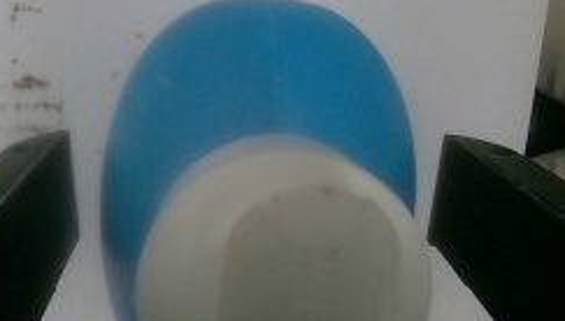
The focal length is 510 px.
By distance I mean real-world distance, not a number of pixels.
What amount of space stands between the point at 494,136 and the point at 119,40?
18.3cm

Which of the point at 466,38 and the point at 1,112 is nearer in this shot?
the point at 1,112

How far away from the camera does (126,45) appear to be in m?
0.22

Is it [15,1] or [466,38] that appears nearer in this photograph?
[15,1]

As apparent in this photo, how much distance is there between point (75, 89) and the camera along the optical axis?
22.3cm

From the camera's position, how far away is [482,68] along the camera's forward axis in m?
0.25

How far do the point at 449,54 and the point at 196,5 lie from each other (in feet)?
0.39

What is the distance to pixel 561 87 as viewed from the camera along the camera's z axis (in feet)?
1.47

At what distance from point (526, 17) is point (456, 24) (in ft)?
0.11

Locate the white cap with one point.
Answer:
(287, 296)

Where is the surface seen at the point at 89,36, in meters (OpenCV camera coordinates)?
(-0.088, -0.057, 0.218)

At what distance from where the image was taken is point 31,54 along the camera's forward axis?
8.50 inches

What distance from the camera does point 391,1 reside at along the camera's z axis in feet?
0.78

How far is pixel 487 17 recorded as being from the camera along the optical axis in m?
0.25

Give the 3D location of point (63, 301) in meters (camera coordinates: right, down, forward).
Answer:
(-0.111, 0.072, 0.244)

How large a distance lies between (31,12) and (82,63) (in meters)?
0.03

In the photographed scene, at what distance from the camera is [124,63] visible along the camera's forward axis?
0.22 meters
